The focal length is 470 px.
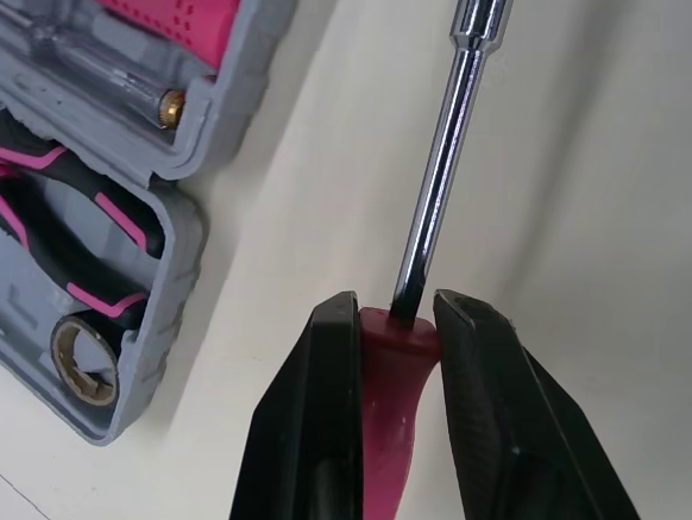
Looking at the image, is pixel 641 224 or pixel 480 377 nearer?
pixel 480 377

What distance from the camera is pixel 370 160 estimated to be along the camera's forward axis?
0.14m

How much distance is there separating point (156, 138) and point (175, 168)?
1.4cm

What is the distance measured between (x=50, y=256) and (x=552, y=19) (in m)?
0.19

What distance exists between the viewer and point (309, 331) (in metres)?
0.08

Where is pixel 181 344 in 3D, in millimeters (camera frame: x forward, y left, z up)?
(188, 66, -34)

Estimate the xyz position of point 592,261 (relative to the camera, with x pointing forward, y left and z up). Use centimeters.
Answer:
(12.0, -6.5, 0.0)

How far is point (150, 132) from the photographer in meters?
0.15

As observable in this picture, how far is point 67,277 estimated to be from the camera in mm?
181

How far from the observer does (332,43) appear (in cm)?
13.6

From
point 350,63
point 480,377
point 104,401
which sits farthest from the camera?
point 104,401

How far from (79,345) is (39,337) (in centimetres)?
2.8

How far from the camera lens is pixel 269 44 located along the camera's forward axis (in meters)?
0.14

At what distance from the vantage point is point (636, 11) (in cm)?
10.7

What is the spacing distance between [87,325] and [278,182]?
0.11 m

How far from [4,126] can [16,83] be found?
0.02m

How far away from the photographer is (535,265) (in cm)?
12.6

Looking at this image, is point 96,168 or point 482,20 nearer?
point 482,20

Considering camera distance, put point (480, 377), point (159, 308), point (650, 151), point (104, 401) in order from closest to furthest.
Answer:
point (480, 377)
point (650, 151)
point (159, 308)
point (104, 401)

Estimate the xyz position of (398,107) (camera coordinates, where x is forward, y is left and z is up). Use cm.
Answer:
(13.2, -1.5, 4.3)

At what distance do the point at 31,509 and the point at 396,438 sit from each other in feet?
0.96

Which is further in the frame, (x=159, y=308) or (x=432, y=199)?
(x=159, y=308)

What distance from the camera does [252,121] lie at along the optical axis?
15.2 cm
